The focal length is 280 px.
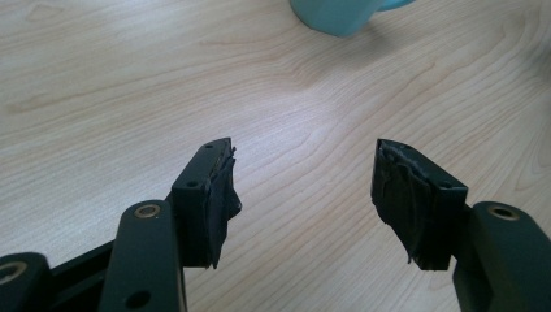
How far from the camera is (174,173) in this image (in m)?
0.162

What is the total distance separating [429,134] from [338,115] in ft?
0.272

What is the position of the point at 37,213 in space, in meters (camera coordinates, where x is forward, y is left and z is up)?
(0.136, 0.116, -0.029)

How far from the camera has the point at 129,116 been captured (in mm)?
166

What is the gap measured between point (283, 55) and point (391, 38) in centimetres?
11.5

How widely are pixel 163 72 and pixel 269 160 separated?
0.090 meters

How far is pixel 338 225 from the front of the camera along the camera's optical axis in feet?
0.587

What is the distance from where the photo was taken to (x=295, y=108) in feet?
0.660

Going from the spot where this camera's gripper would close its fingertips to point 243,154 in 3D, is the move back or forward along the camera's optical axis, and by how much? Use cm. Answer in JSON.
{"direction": "forward", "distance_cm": 6.6}

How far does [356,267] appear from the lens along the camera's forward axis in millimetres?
173

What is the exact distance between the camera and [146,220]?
0.068 meters

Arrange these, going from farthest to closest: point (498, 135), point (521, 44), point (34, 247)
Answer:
point (521, 44)
point (498, 135)
point (34, 247)

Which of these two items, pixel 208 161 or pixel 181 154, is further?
pixel 181 154

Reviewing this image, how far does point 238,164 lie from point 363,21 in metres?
0.157

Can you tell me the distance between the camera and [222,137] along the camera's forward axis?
17.8cm

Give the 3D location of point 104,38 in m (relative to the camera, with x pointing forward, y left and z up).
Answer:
(0.179, 0.109, 0.075)

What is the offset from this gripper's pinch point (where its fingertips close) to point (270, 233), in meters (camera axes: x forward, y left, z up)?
(0.053, 0.013, -0.039)

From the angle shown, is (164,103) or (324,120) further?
(324,120)

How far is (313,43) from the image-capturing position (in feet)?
0.752

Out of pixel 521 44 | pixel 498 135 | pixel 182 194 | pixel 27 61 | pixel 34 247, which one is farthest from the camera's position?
pixel 521 44

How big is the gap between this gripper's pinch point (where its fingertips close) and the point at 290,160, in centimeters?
7.3

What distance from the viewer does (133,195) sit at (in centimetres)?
15.2

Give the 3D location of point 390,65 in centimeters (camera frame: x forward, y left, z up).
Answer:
(24.5, -10.2, 7.9)

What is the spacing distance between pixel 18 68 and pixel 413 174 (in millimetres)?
207

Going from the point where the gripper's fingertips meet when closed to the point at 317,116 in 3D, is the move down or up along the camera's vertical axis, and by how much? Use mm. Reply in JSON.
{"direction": "up", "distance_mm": 35}

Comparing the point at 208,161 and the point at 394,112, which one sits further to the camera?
the point at 394,112

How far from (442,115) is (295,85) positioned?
5.31 inches
